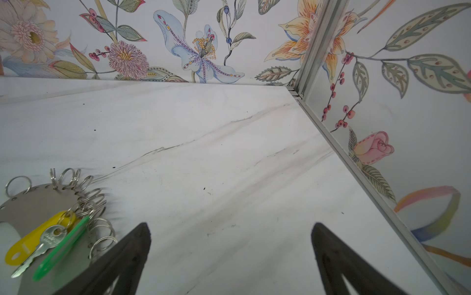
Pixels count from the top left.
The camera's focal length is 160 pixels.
<question>Find a yellow-tagged key. Give the pixel, then the depth in centimeters. Format: JSON</question>
<answer>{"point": [38, 235], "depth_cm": 15.4}</answer>
<question>Locate a green-tagged key and estimate the distance from the camera (centimeters). Format: JSON</question>
<answer>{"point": [64, 247], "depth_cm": 14.5}</answer>
